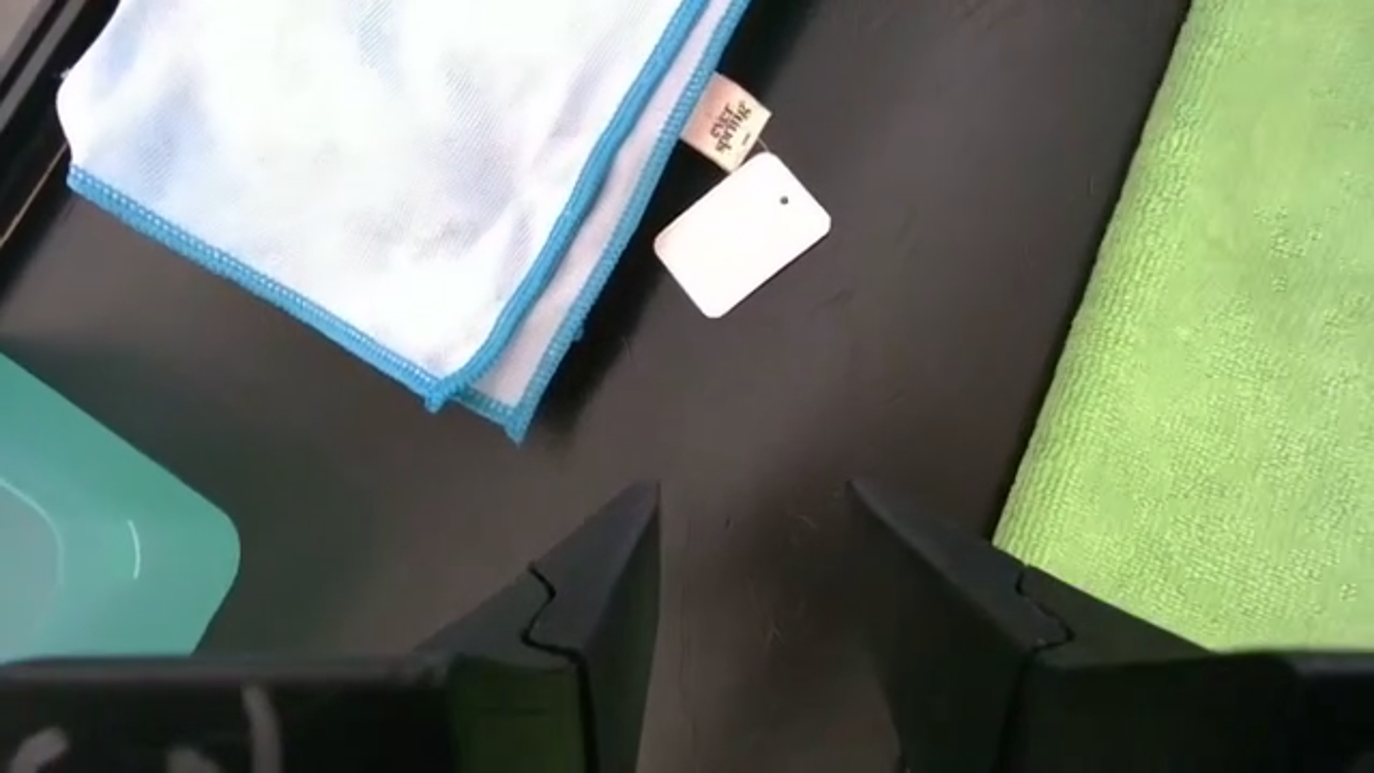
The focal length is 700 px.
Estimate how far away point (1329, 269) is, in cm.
19.1
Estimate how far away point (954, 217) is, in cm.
21.9
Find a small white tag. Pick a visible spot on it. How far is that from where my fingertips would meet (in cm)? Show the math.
Where the fingertips would meet: pixel (757, 515), depth ≈ 11.0 cm
Small white tag: pixel (733, 117), depth ≈ 22.9 cm
Ahead = object depth - fingertip depth = 22.9 - 11.0 = 11.9 cm
Right of the fingertips ≈ 0.3 cm
Down from the fingertips ≈ -11.0 cm
Distance = √(ahead² + right² + down²) = √(11.9² + 0.3² + (-11.0)²) = 16.2 cm
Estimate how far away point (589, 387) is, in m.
0.229
